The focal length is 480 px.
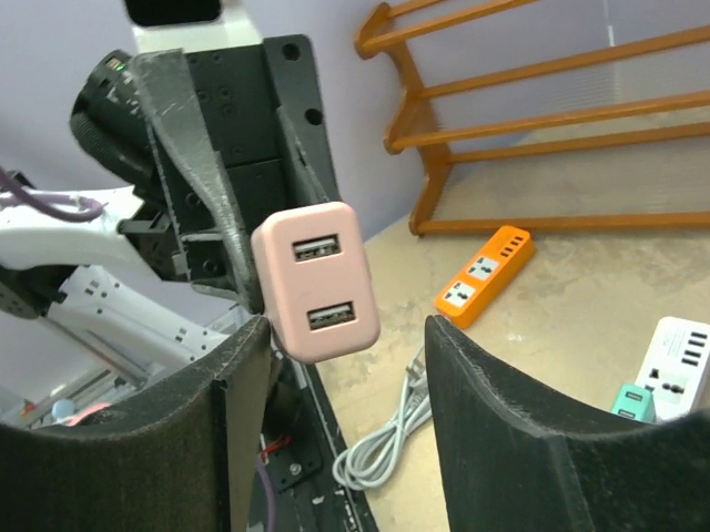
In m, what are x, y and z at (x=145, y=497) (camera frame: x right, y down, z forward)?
(-0.028, 0.031, 0.062)

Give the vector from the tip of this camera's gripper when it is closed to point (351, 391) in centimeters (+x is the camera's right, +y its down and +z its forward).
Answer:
(-0.3, 15.3, 50.1)

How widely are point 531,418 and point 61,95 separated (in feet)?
2.402

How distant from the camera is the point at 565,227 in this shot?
636mm

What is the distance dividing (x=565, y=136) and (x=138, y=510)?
0.830 metres

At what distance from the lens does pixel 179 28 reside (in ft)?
0.710

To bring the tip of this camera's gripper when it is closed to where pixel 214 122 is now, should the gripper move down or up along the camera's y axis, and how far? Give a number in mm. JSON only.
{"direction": "up", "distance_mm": 81}

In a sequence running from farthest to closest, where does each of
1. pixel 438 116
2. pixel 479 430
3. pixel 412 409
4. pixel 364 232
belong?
pixel 364 232, pixel 438 116, pixel 412 409, pixel 479 430

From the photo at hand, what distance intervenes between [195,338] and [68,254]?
0.181 metres

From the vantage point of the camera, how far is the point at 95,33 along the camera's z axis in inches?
23.72

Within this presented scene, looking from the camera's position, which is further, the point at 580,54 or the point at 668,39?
the point at 580,54

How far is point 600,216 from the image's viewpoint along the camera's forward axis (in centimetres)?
61.8

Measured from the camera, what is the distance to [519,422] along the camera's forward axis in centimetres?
6.9

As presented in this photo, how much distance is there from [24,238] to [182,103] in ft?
1.047

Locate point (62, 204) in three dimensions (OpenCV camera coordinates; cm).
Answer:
(-24.2, -5.1, 39.6)

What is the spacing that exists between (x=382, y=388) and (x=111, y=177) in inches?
19.31

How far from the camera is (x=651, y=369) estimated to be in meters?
0.460

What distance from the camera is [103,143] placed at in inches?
11.15

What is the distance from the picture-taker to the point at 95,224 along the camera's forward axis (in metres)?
0.375

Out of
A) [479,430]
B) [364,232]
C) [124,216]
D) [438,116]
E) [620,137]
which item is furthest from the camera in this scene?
[364,232]

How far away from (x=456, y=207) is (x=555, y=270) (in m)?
0.221

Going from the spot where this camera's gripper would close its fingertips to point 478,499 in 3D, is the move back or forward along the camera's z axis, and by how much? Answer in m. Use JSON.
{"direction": "back", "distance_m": 0.060}

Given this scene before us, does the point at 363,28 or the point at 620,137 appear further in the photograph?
the point at 620,137

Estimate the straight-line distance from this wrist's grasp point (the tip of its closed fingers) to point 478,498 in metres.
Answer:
0.070

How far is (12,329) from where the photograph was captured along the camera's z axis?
0.882 m

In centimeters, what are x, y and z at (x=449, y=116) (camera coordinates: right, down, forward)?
(15.7, -24.6, 80.0)

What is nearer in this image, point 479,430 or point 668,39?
point 479,430
